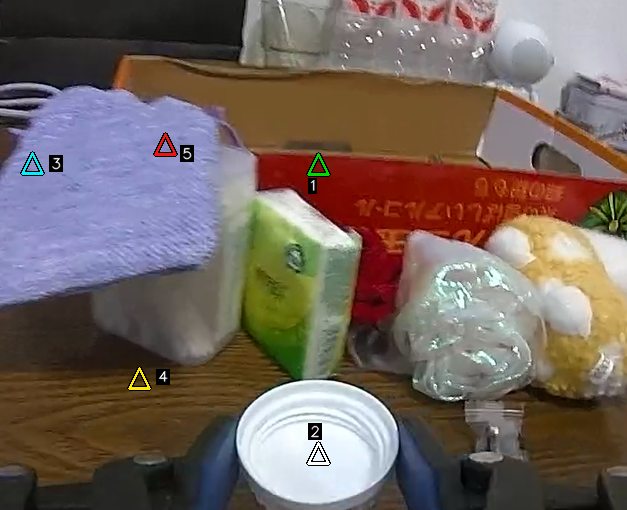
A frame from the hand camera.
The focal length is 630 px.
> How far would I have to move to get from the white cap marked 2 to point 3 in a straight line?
The white cap marked 2 and point 3 are 16.5 cm apart.
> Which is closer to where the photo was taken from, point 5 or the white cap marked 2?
Weighing point 5 against the white cap marked 2 for camera distance, the nearer is the white cap marked 2.
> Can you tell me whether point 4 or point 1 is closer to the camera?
In the depth comparison of point 4 and point 1, the closer one is point 4.
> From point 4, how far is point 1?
The 3D distance between point 4 and point 1 comes to 12.7 cm.
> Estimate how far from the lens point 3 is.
The estimated depth of point 3 from the camera is 22.9 cm.
